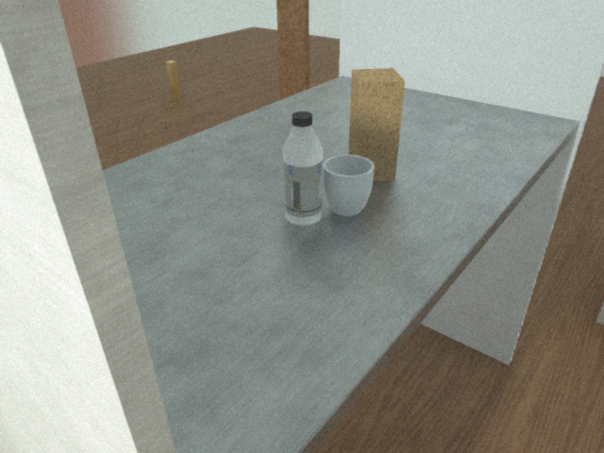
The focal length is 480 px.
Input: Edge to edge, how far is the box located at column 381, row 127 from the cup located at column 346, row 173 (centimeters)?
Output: 5.7 centimeters
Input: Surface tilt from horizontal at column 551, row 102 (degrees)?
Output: 90°
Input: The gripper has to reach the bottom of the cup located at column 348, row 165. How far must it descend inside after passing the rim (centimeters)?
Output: 7.1 centimeters
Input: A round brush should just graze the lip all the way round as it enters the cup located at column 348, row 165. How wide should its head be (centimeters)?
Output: 7.3 centimeters
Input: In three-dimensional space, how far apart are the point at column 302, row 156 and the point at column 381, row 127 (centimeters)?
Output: 20.2 centimeters
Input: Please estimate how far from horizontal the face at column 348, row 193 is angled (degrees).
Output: 84°
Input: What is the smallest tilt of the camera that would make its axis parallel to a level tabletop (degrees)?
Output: 32°
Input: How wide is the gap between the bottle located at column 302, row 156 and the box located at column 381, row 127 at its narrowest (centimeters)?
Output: 11.9 centimeters
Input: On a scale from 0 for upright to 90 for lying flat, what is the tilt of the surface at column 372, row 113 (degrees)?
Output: 0°
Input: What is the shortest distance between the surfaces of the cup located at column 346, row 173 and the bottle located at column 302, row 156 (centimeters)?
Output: 0.5 centimeters
